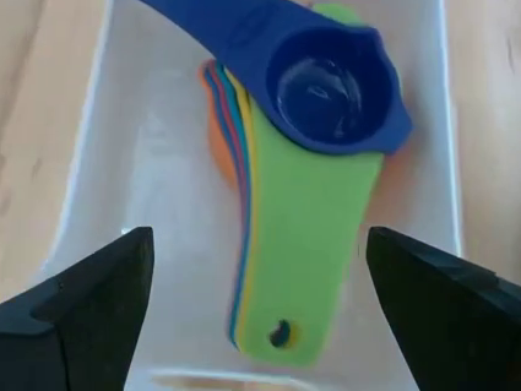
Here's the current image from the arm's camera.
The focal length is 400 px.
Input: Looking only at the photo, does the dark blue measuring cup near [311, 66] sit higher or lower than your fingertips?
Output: The dark blue measuring cup near [311, 66] is higher in the photo.
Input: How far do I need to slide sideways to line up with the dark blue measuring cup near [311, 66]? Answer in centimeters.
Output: Approximately 2.4 centimeters right.
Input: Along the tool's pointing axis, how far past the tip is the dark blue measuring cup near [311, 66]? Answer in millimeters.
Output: It's 75 millimeters.
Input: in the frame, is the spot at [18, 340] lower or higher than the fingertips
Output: In the frame, the spot at [18, 340] appears lower than the fingertips.
